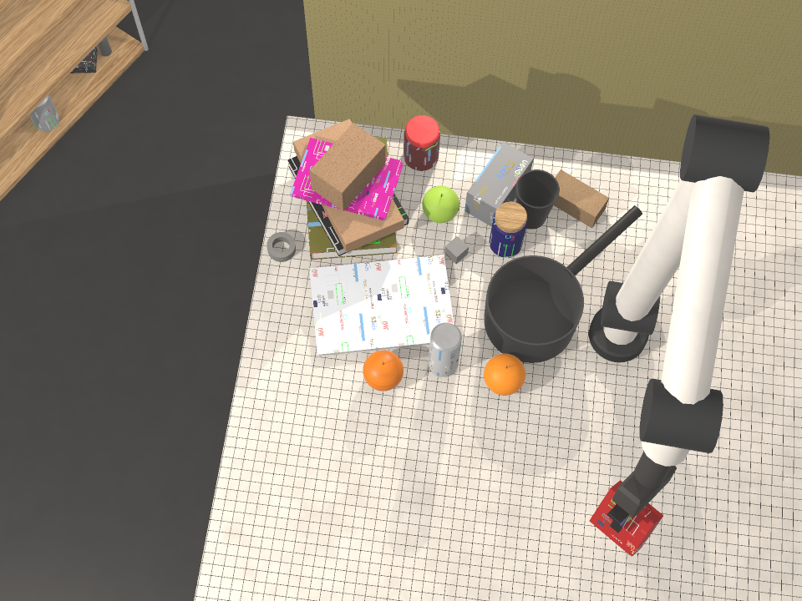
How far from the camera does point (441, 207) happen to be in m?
2.30

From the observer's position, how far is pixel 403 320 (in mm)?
2258

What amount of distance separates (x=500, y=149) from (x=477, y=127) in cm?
57.7

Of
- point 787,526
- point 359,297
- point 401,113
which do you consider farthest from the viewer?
point 401,113

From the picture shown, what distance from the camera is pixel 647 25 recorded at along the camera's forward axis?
8.072 feet

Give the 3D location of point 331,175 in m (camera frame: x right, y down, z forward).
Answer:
(-0.122, -0.218, 2.197)

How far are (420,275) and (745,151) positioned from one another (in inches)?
36.61

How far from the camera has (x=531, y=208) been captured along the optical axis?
7.372 feet

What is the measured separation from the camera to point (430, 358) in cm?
218.3

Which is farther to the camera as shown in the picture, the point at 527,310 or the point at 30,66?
the point at 30,66

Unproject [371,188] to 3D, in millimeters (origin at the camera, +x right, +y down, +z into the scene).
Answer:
(-53, -202, 2268)

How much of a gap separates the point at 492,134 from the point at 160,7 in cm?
104.8

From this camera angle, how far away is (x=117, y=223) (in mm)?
3116

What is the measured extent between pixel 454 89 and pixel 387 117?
210mm

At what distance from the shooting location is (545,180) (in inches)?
90.12

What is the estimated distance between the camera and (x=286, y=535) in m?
2.12

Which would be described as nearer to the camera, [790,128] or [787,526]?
[787,526]
